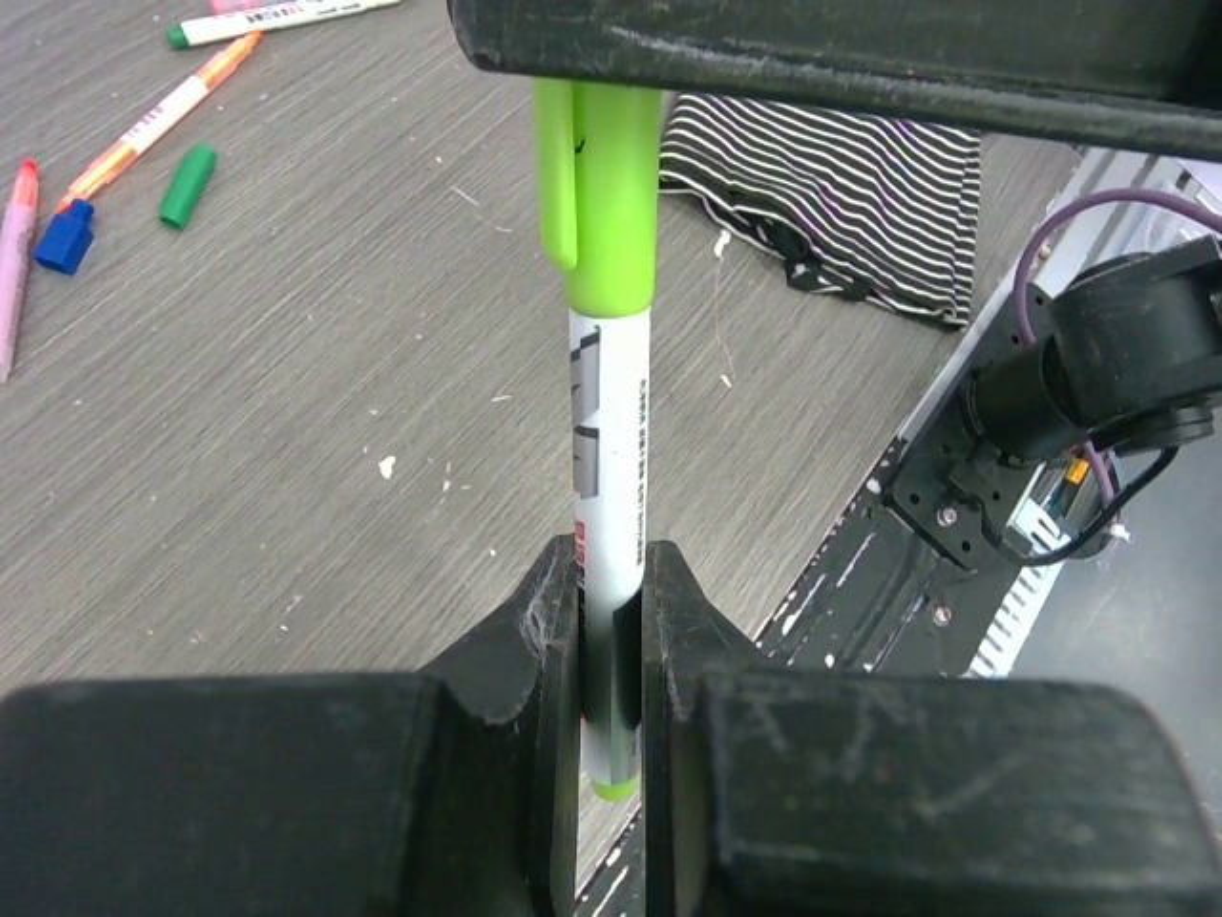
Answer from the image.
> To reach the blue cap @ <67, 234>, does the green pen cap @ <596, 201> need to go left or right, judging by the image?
left
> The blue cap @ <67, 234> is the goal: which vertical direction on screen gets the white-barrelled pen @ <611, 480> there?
up
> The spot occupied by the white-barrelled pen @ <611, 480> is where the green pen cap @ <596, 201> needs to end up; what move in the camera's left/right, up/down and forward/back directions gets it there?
right by 0.2 cm, down by 3.2 cm, forward by 1.7 cm
